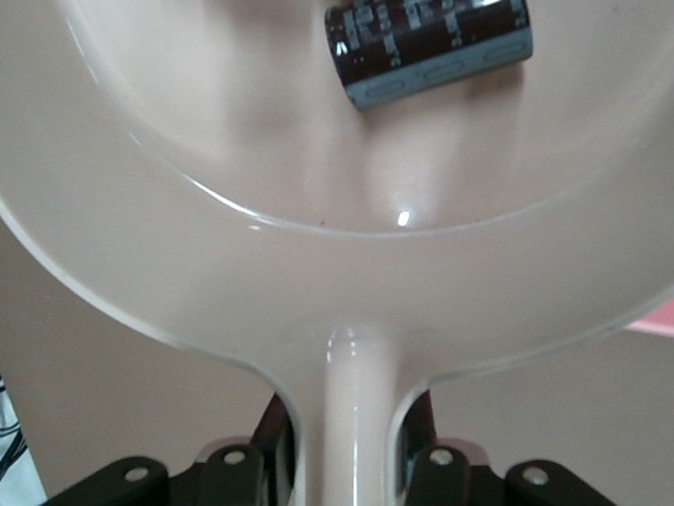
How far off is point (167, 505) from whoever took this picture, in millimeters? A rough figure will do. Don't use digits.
one hundred fourteen millimetres
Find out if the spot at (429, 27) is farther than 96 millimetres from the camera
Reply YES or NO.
YES
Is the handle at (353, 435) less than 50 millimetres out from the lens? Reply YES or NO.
NO
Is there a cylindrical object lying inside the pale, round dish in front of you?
Yes, a cylindrical object is lying in it.
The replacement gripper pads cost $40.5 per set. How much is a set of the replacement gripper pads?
$40.5 per set.
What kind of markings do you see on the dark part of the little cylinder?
It has pale printed lettering on it.
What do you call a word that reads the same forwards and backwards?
A word that reads the same both ways is called a palindrome.
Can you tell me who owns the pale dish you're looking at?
No, I can't tell from the photo.
